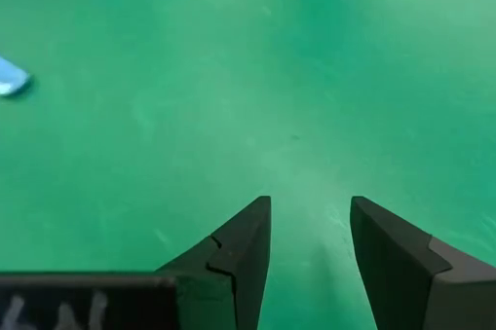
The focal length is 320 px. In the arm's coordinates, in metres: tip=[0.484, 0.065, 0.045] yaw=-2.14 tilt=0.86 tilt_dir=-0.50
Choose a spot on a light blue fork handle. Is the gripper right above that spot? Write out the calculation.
Light blue fork handle: at (6, 78)
Going straight down, the gripper lands at: (313, 239)
Error right in the picture ≈ -0.176 m
Error up in the picture ≈ 0.092 m
Picture right, in the arm's axes = (cos(yaw), sin(yaw)) = (cos(-2.14), sin(-2.14)) = (-0.539, -0.842)
Picture up, in the arm's axes = (-sin(yaw), cos(yaw)) = (0.842, -0.539)
Move = error right * picture right + error up * picture up = -0.176 * (-0.539, -0.842) + 0.092 * (0.842, -0.539) = (0.172, 0.099) m
Goal = tip + move = (0.484, 0.065) + (0.172, 0.099) = (0.656, 0.164) m
Distance to move = sqrt(0.172^2 + 0.099^2) = 0.198 m
Lined up (within 0.02 m)? 0.198 >= 0.02, so no
